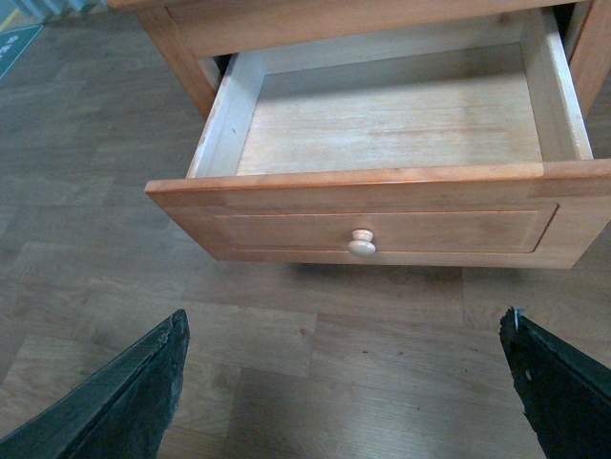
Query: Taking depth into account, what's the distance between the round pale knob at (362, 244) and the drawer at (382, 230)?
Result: 2.3 centimeters.
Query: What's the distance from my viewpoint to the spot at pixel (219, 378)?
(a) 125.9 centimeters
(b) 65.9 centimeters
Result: (b) 65.9 centimeters
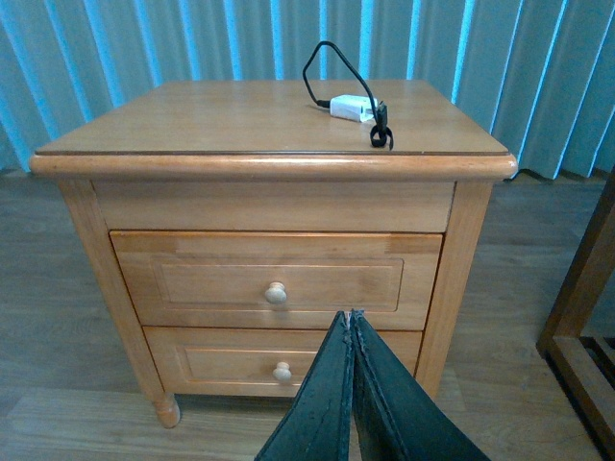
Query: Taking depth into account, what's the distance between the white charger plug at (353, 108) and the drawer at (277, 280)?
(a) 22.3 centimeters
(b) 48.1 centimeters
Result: (a) 22.3 centimeters
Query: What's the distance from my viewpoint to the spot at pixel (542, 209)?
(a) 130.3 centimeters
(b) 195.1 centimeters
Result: (a) 130.3 centimeters
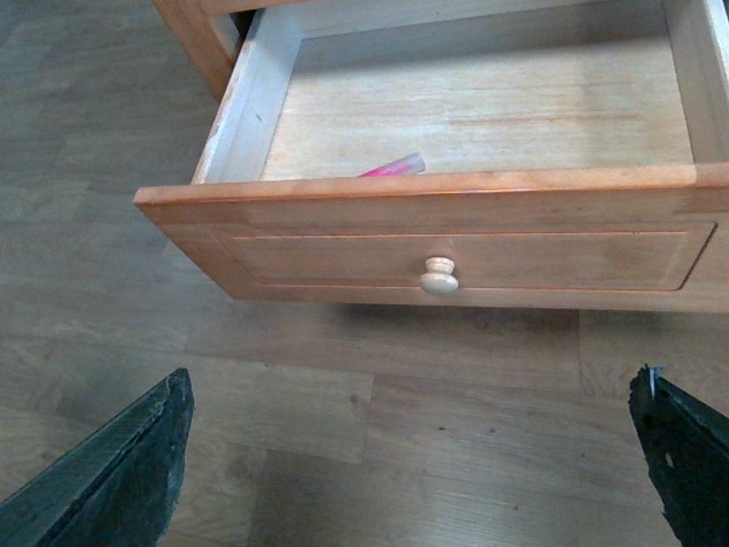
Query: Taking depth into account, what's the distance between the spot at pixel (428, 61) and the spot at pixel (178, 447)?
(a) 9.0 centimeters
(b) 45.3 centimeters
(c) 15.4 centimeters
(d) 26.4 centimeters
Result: (b) 45.3 centimeters
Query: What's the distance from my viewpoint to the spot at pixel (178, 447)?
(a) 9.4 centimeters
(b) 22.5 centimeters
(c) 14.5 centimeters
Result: (a) 9.4 centimeters
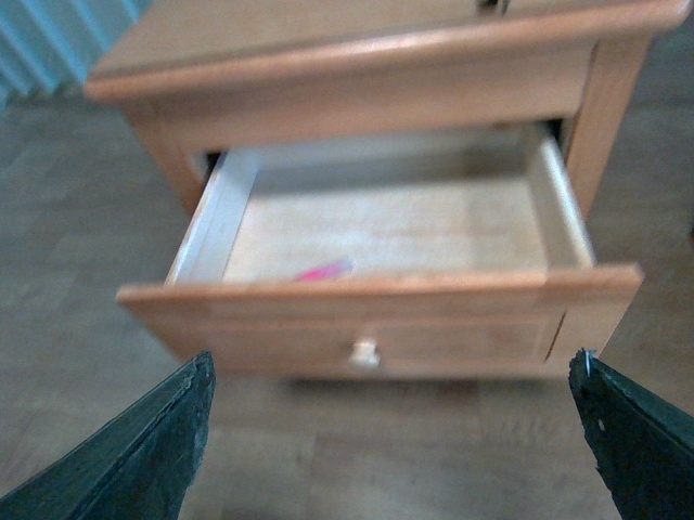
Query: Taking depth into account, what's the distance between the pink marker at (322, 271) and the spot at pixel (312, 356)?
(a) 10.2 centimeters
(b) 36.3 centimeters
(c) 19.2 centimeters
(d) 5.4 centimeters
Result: (a) 10.2 centimeters
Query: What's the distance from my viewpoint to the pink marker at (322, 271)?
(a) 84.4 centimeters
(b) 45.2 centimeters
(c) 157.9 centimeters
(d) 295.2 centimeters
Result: (b) 45.2 centimeters
